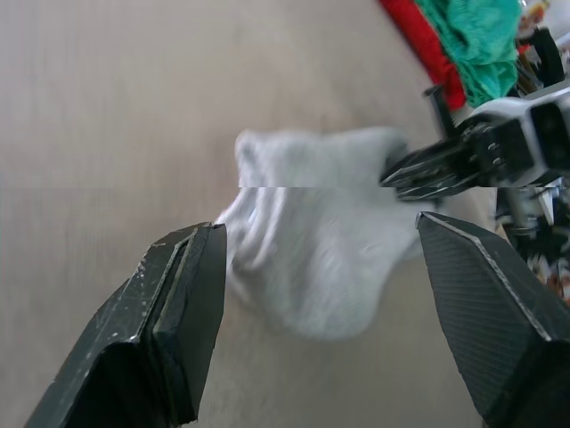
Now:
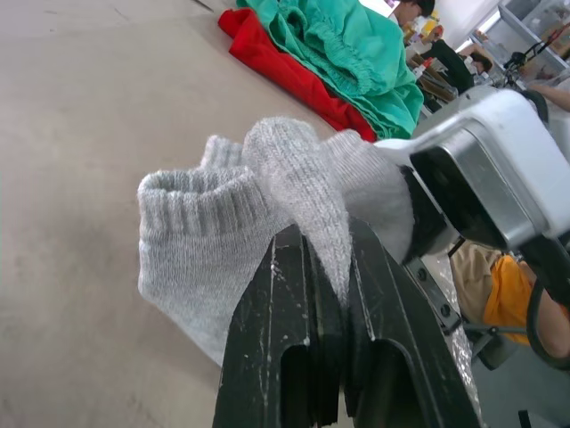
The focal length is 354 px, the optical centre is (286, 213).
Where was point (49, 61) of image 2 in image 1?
out of view
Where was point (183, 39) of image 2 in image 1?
out of view
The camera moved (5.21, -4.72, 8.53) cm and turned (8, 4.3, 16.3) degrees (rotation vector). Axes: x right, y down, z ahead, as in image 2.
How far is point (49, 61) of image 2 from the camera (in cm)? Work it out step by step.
Same point in image 1: out of view, so can't triangulate
Depth by eye ≈ 16.2 cm
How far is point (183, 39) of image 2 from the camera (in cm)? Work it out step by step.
Same point in image 1: out of view, so can't triangulate
Depth by eye ≈ 25.7 cm
